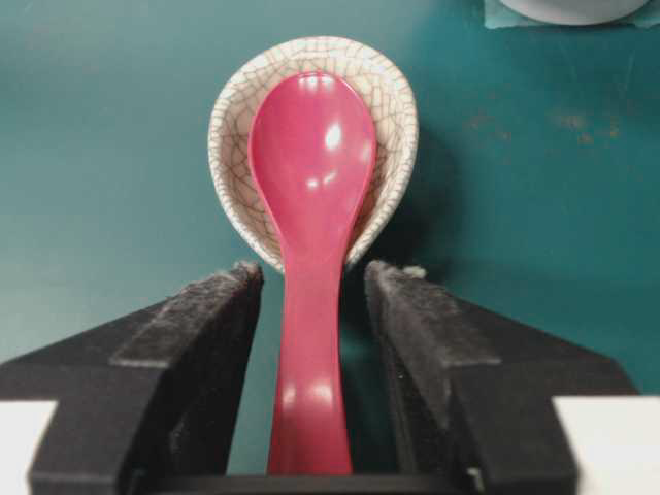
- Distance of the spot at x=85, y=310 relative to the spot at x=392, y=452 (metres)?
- The real-world distance between the spot at x=392, y=452 and the spot at x=85, y=310 is approximately 0.104 m.
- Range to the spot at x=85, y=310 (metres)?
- From the viewpoint of this photo, the spot at x=85, y=310 is 0.210 m away.
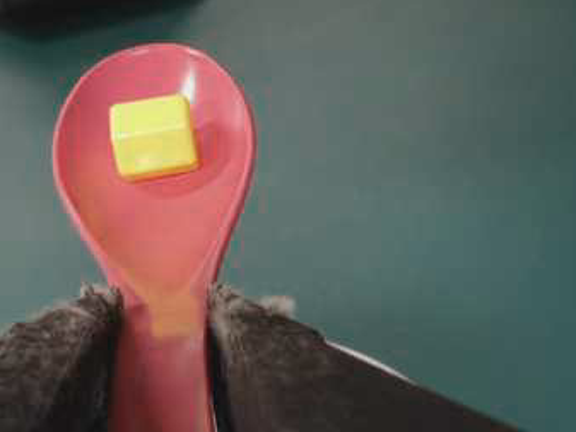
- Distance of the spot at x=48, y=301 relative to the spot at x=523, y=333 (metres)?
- The real-world distance between the spot at x=523, y=333 and the spot at x=48, y=301 is approximately 0.197 m.
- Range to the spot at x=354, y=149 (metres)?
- From the viewpoint of this photo, the spot at x=354, y=149 is 0.523 m away.
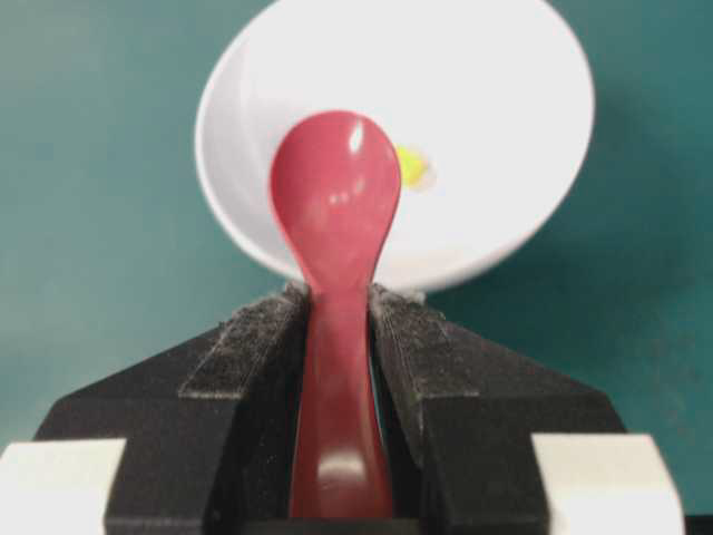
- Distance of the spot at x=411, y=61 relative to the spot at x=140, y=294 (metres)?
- The real-world distance between the spot at x=140, y=294 and the spot at x=411, y=61 is approximately 0.167 m.
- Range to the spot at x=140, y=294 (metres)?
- From the viewpoint of this photo, the spot at x=140, y=294 is 0.340 m away.
